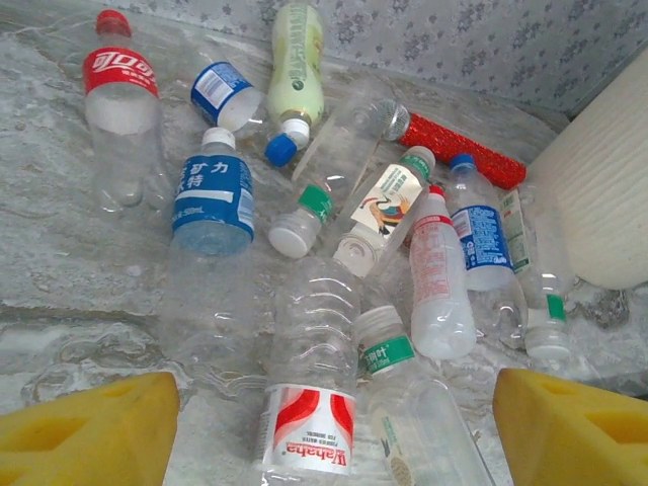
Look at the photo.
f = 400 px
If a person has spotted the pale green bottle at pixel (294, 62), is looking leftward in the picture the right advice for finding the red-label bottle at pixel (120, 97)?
Yes
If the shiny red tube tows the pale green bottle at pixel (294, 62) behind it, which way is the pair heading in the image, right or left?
Right
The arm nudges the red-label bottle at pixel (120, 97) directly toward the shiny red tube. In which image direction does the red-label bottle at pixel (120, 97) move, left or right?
Right
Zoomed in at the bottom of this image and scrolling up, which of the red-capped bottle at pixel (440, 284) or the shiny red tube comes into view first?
The red-capped bottle
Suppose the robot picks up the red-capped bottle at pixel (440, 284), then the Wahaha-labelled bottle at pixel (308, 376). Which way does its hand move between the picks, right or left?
Left
